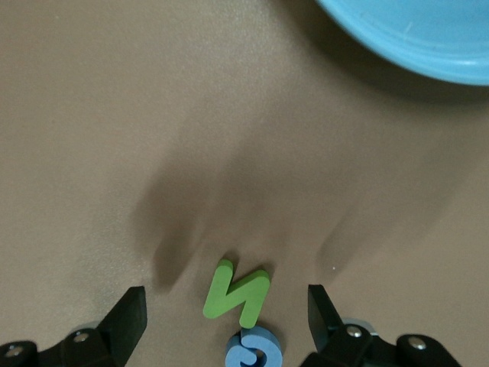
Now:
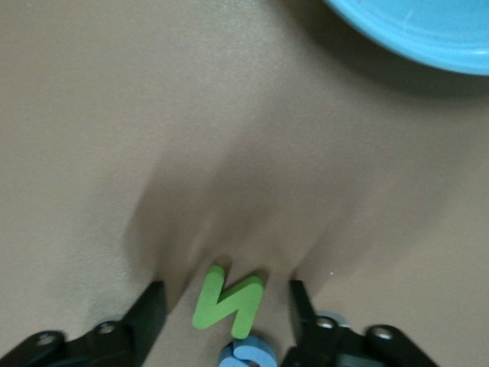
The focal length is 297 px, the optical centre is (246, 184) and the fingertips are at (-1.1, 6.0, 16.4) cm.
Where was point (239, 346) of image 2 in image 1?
[246, 335]
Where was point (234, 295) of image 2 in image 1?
[242, 287]
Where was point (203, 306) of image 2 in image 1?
[213, 297]
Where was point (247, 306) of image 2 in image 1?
[254, 298]
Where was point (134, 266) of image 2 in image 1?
[149, 259]
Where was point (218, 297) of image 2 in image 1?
[227, 289]
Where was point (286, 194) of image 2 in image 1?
[291, 193]
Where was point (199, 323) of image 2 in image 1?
[209, 313]
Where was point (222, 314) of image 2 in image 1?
[231, 305]
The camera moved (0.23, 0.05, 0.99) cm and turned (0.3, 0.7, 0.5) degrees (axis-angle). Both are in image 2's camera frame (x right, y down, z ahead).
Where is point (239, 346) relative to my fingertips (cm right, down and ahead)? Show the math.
Same point in image 1: (246, 335)
Lens distortion: small
With the camera's turn undone = (246, 335) rotated by (-0.3, -0.7, -0.5) degrees = (244, 337)
Shift in y = 337 - 346 = -9 px, too small to triangulate
Estimated depth ≈ 15.2 cm
Right of the camera = (x - centre x) * depth / focal length = (239 - 246) * 15.2 / 297 = -0.4 cm
Down from the camera = (y - centre y) * depth / focal length = (346 - 184) * 15.2 / 297 = 8.3 cm
From the fingertips = (right, down, depth) - fingertips = (-0.4, 8.3, 15.2) - (-1.1, 6.0, 16.4) = (0.7, 2.3, -1.2) cm
Is that point where the fingertips would close? no
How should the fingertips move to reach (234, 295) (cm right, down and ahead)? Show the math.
Same point in image 1: (242, 287)
Lens distortion: small
With the camera's turn undone = (242, 287) rotated by (-0.3, -0.7, -0.5) degrees = (239, 289)
Shift in y = 289 - 295 = -6 px, too small to triangulate
Estimated depth ≈ 14.6 cm
Right of the camera = (x - centre x) * depth / focal length = (234 - 246) * 14.6 / 297 = -0.6 cm
Down from the camera = (y - centre y) * depth / focal length = (295 - 184) * 14.6 / 297 = 5.5 cm
From the fingertips = (right, down, depth) - fingertips = (-0.6, 5.5, 14.6) - (-1.1, 6.0, 16.4) = (0.5, -0.5, -1.8) cm
Is that point where the fingertips would close? yes
